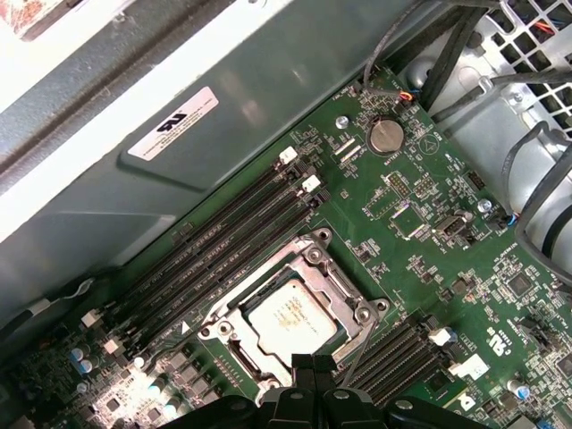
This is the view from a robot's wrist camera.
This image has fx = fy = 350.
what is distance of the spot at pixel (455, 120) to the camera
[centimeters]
The spot at pixel (455, 120) sits about 22.9 cm away.
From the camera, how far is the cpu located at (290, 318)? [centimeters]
Somewhere near 20.9 cm.
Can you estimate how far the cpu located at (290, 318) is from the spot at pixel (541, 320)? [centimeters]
15.5 cm or so.
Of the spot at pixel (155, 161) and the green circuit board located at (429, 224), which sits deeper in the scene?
It's the green circuit board located at (429, 224).
